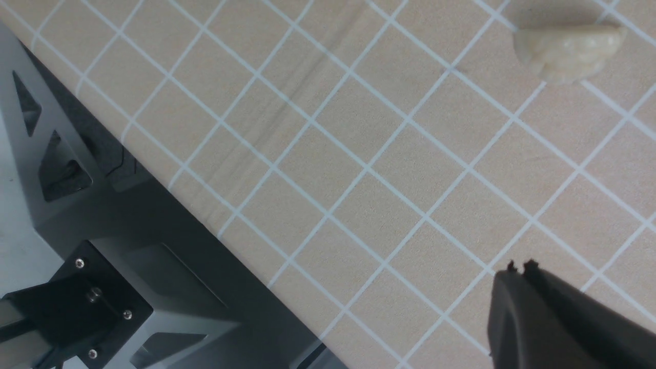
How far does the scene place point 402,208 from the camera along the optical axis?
298mm

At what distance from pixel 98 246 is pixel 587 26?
0.354m

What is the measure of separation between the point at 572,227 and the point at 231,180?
0.219 metres

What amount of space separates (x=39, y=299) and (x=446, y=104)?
28.7 centimetres

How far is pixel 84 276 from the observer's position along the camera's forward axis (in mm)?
344

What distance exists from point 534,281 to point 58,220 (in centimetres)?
52.7

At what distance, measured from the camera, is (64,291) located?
321 millimetres

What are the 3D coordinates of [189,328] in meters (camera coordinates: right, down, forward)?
(-0.133, 0.121, 0.417)

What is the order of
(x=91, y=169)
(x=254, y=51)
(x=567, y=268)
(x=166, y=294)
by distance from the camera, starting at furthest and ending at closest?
(x=91, y=169) > (x=166, y=294) > (x=254, y=51) > (x=567, y=268)

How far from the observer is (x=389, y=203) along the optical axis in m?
0.300

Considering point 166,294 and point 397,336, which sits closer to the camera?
point 397,336

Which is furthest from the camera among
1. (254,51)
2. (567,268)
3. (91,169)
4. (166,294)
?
(91,169)

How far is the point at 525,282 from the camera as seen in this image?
0.102 metres

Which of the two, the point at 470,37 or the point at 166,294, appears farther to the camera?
the point at 166,294

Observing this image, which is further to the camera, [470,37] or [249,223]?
[249,223]

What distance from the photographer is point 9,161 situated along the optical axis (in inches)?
17.04

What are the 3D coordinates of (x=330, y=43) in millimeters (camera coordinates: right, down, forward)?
(-5, -98, 303)

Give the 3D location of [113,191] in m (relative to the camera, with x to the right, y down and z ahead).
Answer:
(-0.278, -0.002, 0.579)

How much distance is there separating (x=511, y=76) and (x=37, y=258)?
0.477 meters

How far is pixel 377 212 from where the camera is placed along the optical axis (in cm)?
30.1

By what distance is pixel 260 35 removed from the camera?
12.26 inches

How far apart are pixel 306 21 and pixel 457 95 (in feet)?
0.360

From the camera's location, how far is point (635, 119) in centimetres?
27.2
